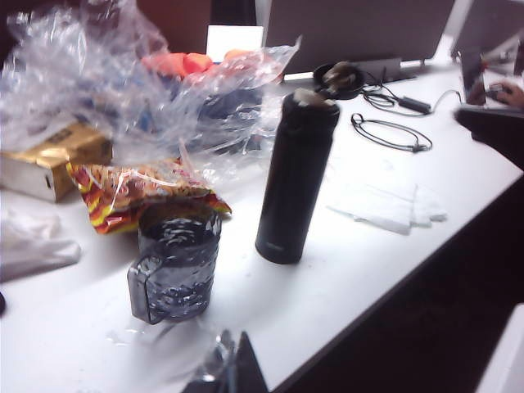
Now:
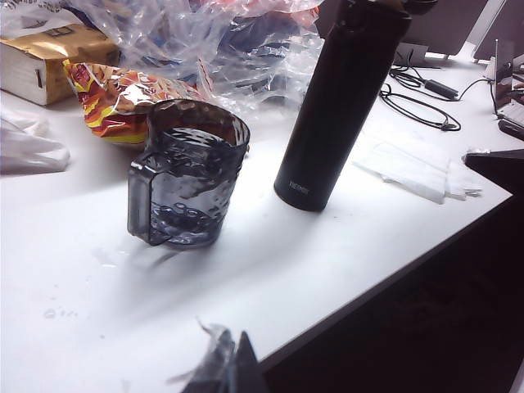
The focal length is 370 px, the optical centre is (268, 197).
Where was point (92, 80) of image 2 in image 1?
[92, 182]
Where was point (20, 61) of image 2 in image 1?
[31, 171]
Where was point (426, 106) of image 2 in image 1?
[399, 127]
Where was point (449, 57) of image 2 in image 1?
[425, 62]
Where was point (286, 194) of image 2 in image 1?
[266, 253]
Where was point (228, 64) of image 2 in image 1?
[208, 131]
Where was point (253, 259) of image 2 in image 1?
[239, 319]
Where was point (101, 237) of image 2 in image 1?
[114, 321]
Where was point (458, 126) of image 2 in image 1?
[429, 144]
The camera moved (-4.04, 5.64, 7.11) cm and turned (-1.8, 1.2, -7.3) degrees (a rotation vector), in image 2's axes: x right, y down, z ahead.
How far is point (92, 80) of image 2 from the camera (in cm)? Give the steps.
Same point in image 1: (92, 182)
Lens distortion: small
Corrected for the turn = (92, 182) rotated by (1.8, -1.2, 7.3) degrees = (86, 147)
Shift in y = 147 - 80 = 67 px
Pixels from centre = 147 - 197 = -50 px
Depth = (focal length * move down - pixels from centre * move ahead) / shift = (370 * 5.64 - (-50) * 7.11) / 67 = (2086.8 - (-355.5)) / 67 = 2442.3 / 67 = 36.5 cm
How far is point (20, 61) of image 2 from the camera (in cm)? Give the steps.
Same point in image 1: (31, 171)
Lens distortion: small
Corrected for the turn = (31, 171) rotated by (1.8, -1.2, 7.3) degrees = (25, 128)
Shift in y = 128 - 61 = 67 px
Pixels from centre = 128 - 197 = -69 px
Depth = (focal length * move down - pixels from centre * move ahead) / shift = (370 * 5.64 - (-69) * 7.11) / 67 = (2086.8 - (-490.59)) / 67 = 2577.39 / 67 = 38.5 cm
